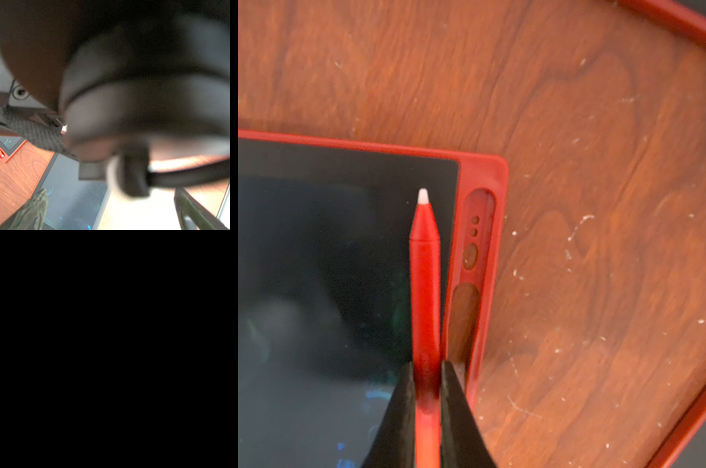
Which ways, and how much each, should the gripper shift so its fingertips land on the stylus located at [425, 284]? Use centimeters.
Head 0 cm to the left, 4 cm up and 0 cm forward.
